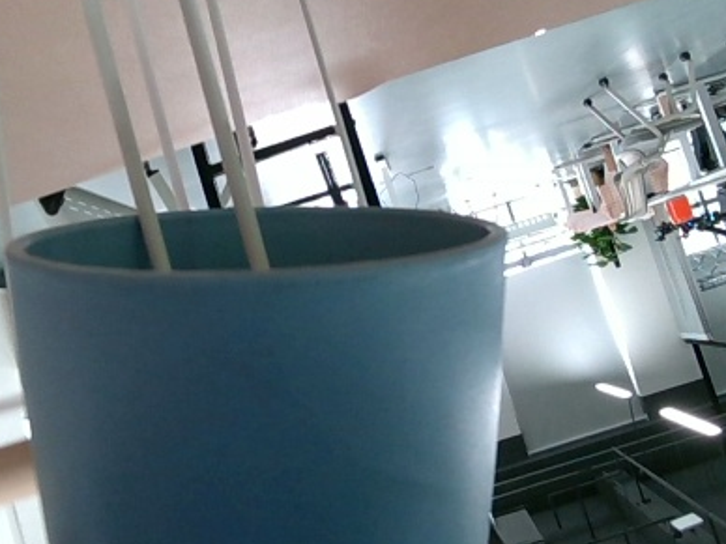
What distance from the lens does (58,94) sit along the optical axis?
14.58 inches

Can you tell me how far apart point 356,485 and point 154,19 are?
0.29m

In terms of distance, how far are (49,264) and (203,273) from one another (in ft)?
0.07

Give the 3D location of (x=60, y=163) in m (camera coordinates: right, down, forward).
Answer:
(-0.206, -0.074, 0.483)

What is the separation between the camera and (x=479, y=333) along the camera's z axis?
0.10 metres

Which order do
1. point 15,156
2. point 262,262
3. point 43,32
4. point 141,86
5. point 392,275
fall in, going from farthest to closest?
point 15,156 → point 141,86 → point 43,32 → point 262,262 → point 392,275

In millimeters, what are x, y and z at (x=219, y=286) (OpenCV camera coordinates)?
(-16, 2, 80)

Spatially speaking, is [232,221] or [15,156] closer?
[232,221]

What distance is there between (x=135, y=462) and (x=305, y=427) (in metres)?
0.02

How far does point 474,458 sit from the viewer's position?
103 millimetres

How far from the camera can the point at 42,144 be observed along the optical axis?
1.427ft

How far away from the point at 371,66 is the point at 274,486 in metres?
0.44

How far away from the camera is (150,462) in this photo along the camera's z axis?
86mm

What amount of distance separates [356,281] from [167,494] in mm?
35

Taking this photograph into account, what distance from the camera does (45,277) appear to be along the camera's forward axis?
0.09 m

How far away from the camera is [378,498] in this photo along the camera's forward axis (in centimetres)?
9.2

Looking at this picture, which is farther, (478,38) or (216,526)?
(478,38)

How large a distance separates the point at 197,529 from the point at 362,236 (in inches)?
2.83

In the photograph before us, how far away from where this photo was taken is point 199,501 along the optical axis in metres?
0.09

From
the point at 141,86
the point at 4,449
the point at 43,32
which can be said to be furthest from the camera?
the point at 141,86

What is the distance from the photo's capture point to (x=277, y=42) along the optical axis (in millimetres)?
399

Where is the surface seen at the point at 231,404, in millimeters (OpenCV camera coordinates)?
(-15, 15, 83)

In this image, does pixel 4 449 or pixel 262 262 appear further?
pixel 4 449
